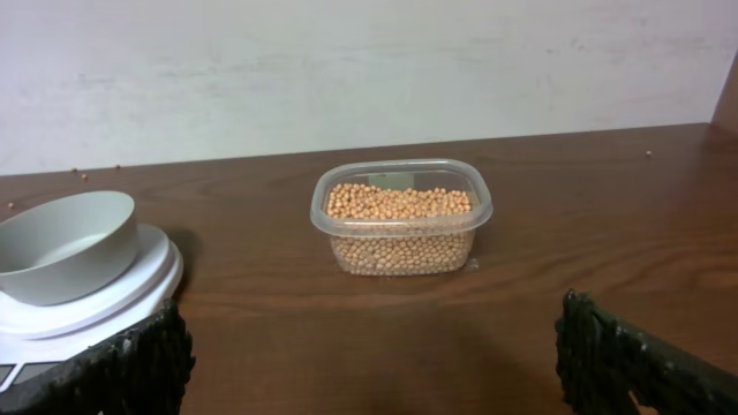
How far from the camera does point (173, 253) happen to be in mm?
368

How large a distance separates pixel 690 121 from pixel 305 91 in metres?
0.624

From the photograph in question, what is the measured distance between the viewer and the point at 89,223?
1.182 ft

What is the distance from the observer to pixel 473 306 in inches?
12.27

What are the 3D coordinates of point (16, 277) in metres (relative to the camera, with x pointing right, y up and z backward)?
(-0.246, -0.051, -0.262)

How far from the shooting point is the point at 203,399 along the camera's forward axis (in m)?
0.263

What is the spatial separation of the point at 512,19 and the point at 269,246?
1.497 ft

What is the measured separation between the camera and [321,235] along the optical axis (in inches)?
16.40

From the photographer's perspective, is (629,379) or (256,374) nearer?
(629,379)

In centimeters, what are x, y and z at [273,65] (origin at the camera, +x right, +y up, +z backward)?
(-13.5, 20.7, -55.0)

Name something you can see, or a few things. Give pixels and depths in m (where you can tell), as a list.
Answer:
- clear plastic tub [401, 244]
- pale blue-grey bowl [67, 244]: 0.355 m
- white scale [110, 301]: 0.302 m

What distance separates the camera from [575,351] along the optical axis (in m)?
0.081

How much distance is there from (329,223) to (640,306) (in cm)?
25.8

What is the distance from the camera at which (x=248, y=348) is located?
11.67 inches

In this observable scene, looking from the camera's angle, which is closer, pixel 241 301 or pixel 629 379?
pixel 629 379

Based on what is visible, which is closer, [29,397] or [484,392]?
[29,397]

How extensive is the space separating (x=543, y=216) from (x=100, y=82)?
64.2cm

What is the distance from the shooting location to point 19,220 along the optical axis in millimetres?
333
